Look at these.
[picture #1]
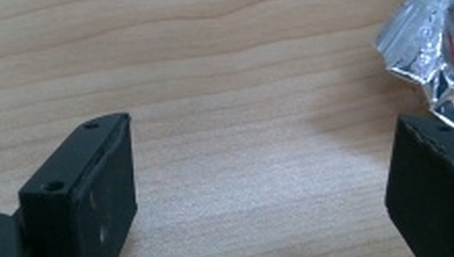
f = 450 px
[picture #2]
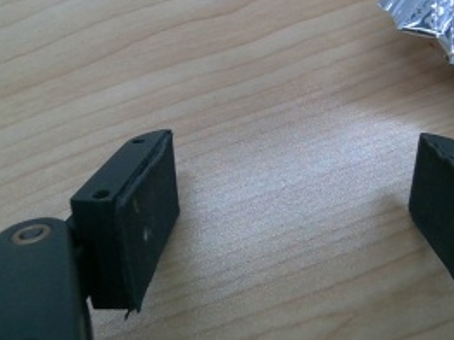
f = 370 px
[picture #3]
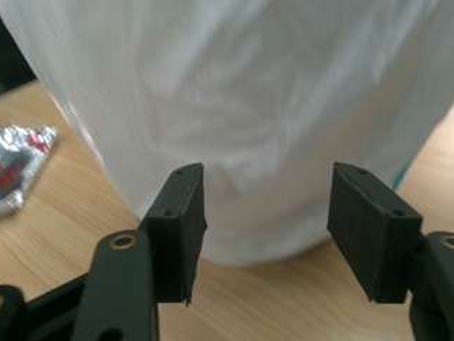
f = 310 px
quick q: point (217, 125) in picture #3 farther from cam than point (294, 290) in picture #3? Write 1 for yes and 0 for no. 0
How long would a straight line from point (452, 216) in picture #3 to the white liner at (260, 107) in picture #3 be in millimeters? 201 millimetres
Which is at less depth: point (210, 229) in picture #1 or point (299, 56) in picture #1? The closer one is point (210, 229) in picture #1.
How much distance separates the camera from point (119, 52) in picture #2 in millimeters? About 136 millimetres.
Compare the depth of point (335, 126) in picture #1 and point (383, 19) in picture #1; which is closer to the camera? Looks like point (335, 126) in picture #1.
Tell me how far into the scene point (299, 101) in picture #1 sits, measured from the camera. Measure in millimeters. The camera is 152 millimetres from point (299, 101) in picture #1.
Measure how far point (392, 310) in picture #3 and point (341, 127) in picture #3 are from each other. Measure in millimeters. It's about 133 millimetres.
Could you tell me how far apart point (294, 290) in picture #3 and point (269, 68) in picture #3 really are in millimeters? About 152 millimetres.
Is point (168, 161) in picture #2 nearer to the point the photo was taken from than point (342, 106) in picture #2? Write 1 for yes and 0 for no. 1
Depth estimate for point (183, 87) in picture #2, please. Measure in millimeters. Roughly 129 millimetres from the viewpoint.
